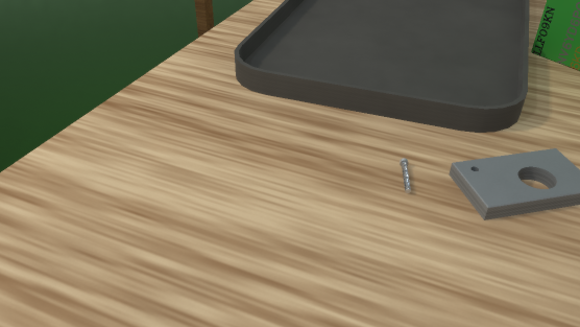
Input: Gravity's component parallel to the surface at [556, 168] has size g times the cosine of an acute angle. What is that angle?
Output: 89°
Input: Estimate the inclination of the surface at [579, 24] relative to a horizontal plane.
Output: 90°
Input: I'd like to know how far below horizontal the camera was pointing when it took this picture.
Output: 36°
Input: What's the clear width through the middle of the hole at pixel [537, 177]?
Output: 1.8 cm
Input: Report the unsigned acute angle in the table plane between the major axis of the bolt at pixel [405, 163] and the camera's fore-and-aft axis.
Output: 5°
